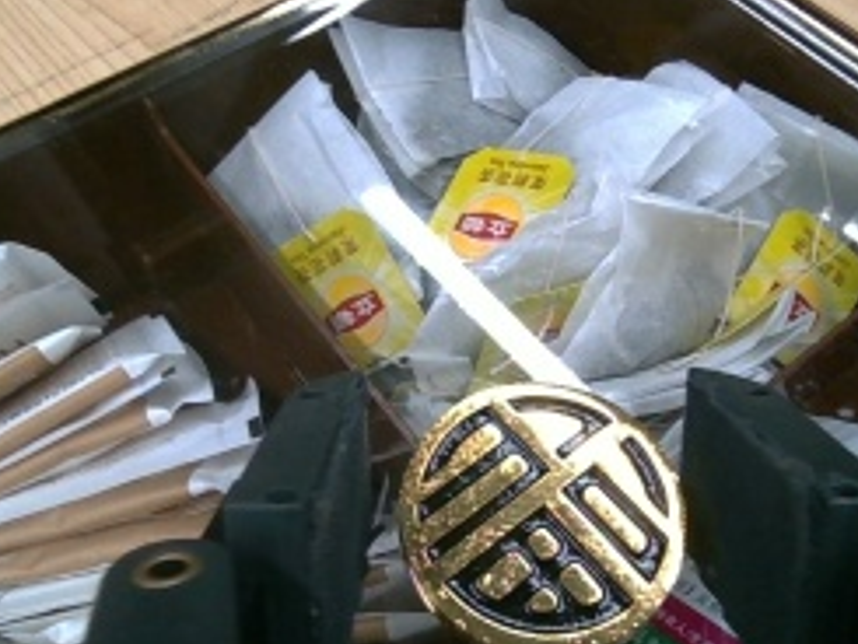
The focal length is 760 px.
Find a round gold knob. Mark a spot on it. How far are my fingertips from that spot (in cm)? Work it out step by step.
Where the fingertips would meet: at (521, 418), depth: about 11.2 cm
Round gold knob: at (537, 523), depth: about 8.7 cm
Forward = object depth - fingertip depth = 8.7 - 11.2 = -2.5 cm
Right of the fingertips: about 0.0 cm
Down from the fingertips: about 1.1 cm
Straight-line distance = sqrt(forward^2 + right^2 + down^2) = sqrt((-2.5)^2 + 0.0^2 + 1.1^2) = 2.7 cm
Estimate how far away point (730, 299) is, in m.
0.163
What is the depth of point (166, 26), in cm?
25.6
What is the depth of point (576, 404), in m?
0.083
